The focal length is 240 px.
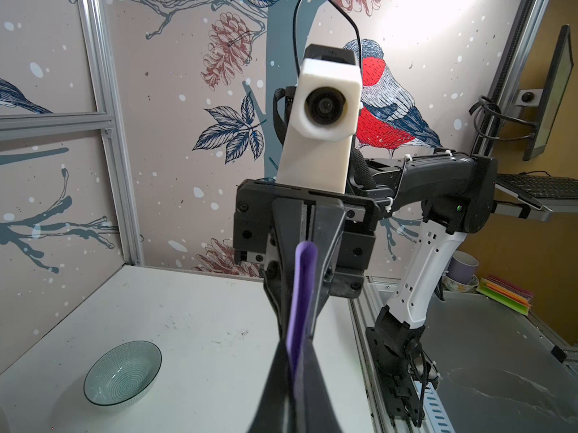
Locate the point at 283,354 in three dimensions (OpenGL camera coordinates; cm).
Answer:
(-0.2, -4.4, -8.4)

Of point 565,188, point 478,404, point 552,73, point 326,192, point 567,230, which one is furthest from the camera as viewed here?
point 567,230

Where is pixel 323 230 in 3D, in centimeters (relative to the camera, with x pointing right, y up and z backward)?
(2.0, -0.7, -13.7)

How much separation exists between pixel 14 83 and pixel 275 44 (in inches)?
20.96

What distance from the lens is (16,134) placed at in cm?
45.2

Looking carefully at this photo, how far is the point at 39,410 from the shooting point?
1.445ft

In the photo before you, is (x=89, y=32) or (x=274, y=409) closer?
(x=274, y=409)

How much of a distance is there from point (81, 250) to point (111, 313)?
0.652ft

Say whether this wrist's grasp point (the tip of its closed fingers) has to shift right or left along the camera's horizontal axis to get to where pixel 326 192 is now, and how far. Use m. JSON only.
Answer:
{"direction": "right", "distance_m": 0.023}

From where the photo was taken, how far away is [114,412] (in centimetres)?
44.4

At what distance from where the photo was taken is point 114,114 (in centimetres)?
67.3

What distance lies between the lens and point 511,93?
1.903 ft

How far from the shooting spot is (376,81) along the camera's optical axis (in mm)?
619

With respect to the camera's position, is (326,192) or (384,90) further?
(384,90)

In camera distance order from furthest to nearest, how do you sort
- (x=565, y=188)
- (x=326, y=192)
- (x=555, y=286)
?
(x=555, y=286), (x=565, y=188), (x=326, y=192)

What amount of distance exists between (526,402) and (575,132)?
70.3 centimetres

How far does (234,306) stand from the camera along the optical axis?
0.69 meters

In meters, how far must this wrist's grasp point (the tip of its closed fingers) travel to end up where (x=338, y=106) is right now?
0.11

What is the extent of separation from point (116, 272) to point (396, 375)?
83.0cm

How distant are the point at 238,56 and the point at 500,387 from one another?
95.4cm

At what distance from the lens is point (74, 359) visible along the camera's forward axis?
1.711ft

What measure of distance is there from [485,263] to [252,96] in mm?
936

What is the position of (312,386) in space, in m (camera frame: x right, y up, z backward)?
(0.007, -0.046, -0.071)

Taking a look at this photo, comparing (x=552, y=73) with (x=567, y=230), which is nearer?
(x=552, y=73)

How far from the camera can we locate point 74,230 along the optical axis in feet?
2.19

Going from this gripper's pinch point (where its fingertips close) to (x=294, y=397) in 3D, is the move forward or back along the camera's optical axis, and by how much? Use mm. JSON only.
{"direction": "back", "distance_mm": 28}

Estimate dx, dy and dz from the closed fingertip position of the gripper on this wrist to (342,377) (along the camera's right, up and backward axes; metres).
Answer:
(0.113, -0.277, -0.431)
